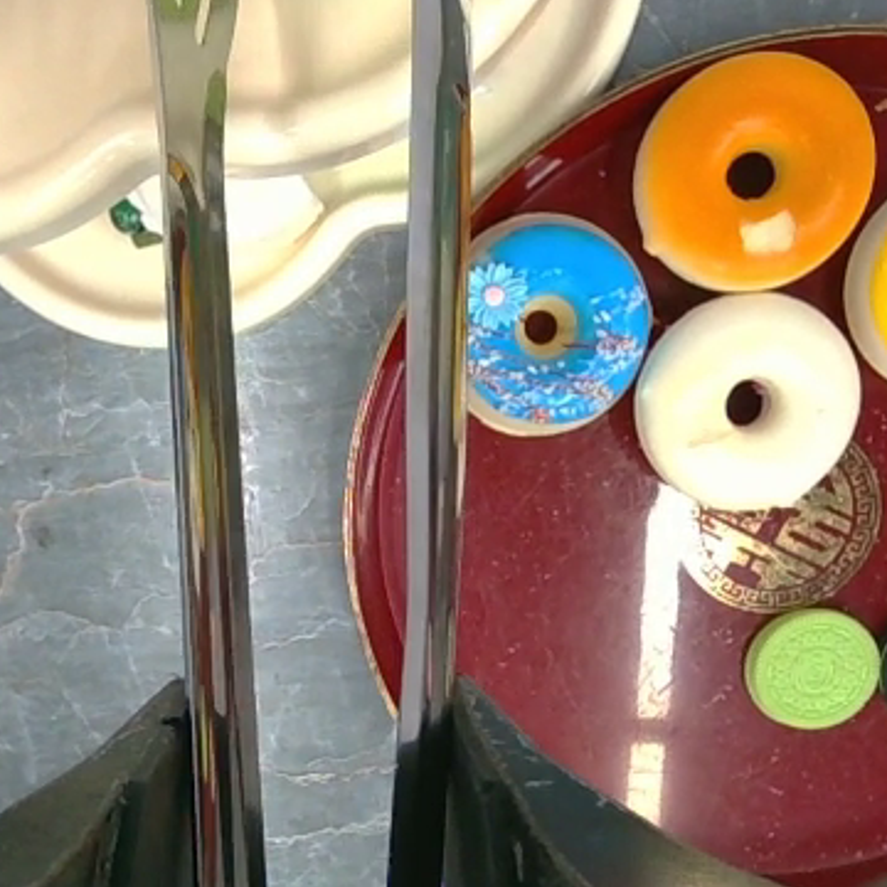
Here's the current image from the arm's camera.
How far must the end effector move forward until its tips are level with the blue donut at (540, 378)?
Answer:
The blue donut at (540, 378): 16.4 cm.
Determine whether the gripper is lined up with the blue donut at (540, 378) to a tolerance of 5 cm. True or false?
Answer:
false
